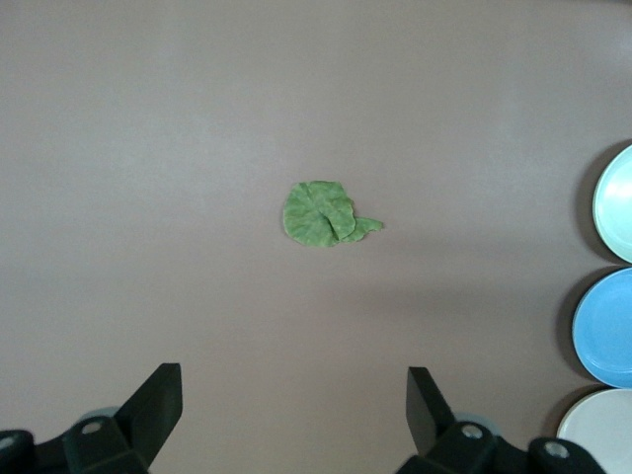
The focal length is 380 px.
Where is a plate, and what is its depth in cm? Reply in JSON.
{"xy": [602, 323], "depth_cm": 61.3}
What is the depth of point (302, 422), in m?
0.639
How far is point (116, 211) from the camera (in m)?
0.596
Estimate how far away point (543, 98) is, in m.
0.577
